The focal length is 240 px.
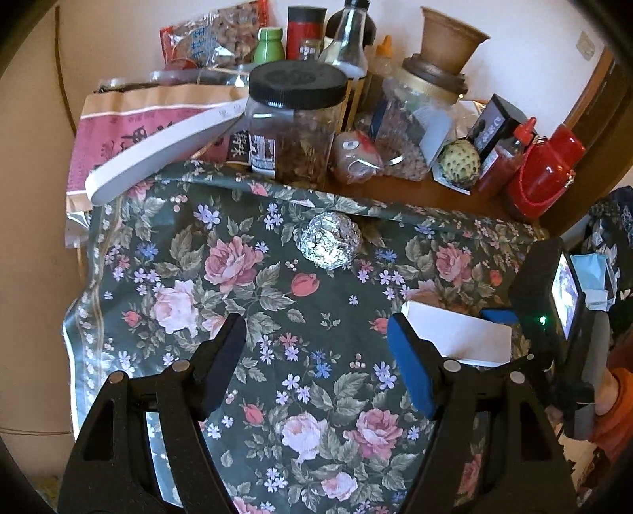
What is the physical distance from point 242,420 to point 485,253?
355mm

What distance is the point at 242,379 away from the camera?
18.9 cm

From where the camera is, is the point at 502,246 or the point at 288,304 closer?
the point at 288,304

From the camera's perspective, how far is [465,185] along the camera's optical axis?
1.046ft

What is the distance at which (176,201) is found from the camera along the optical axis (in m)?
0.21

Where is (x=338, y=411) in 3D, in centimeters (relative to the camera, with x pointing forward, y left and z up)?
(18.4, -2.0, -13.9)

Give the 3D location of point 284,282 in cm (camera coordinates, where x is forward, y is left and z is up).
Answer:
(23.5, 3.2, -2.7)

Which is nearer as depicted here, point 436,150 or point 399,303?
point 399,303

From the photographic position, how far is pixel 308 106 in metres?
0.17

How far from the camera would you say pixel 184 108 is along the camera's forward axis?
236mm

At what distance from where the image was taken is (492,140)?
29.8 centimetres

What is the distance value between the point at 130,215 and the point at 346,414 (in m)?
0.29

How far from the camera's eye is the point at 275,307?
22.3 centimetres

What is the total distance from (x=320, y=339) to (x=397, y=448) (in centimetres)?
13.8

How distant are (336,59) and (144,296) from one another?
1.185ft

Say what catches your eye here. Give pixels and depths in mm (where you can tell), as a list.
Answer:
- long white box (158,154): 193 mm
- black-lidded jar (295,123): 189 mm
- red thermos (544,174)
- crumpled foil ball (330,244): 223 mm

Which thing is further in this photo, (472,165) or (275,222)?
(472,165)

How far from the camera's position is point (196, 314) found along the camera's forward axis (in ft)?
0.69
